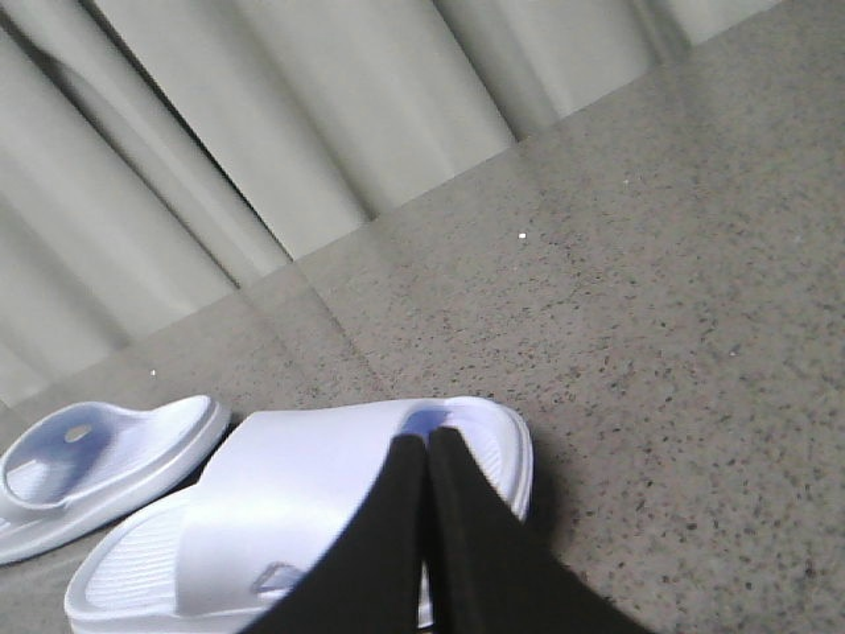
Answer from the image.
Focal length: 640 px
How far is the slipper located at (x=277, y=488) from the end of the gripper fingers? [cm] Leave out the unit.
13.7
